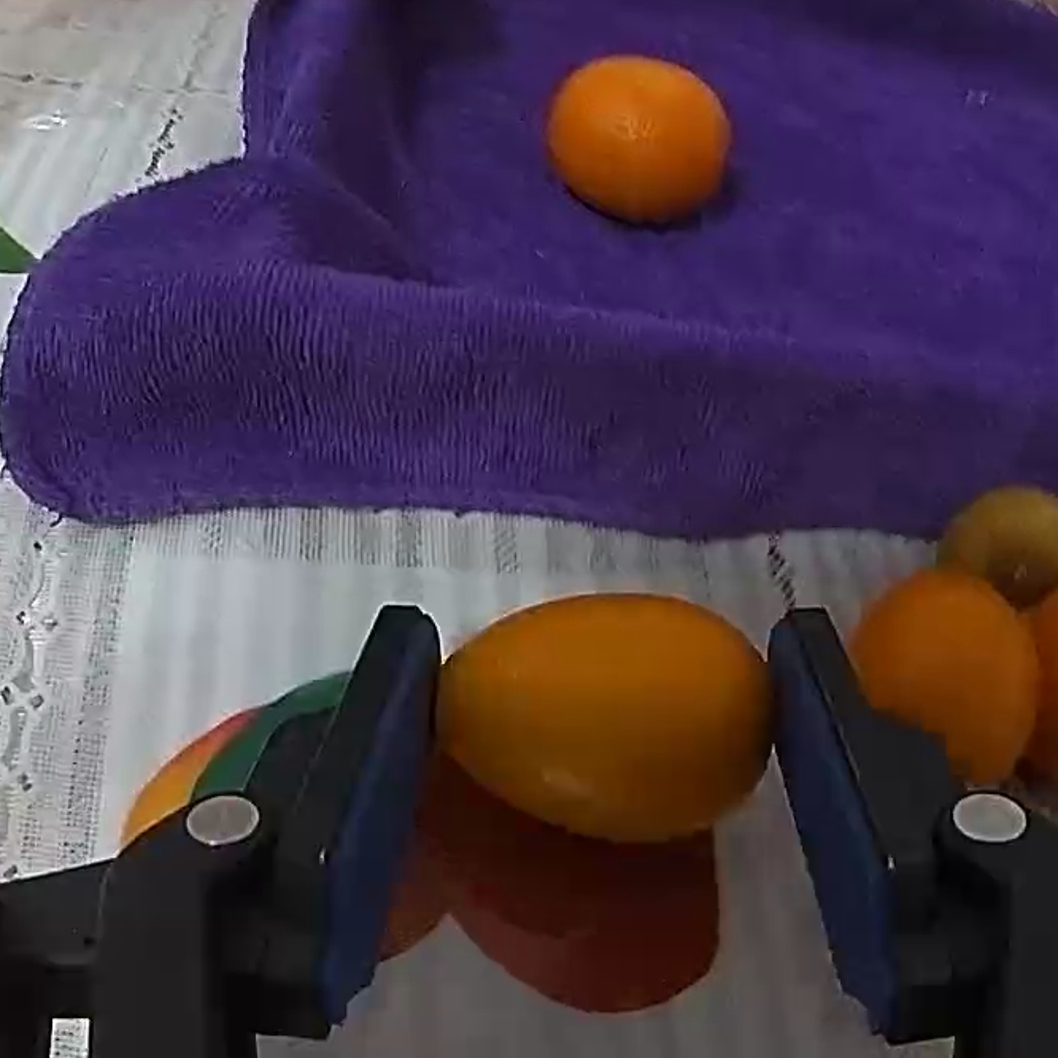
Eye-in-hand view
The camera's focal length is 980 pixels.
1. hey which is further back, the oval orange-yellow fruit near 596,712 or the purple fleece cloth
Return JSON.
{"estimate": "purple fleece cloth"}
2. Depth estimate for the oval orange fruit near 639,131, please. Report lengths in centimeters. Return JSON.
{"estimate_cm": 20.1}
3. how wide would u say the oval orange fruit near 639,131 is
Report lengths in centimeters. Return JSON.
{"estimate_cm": 4.0}
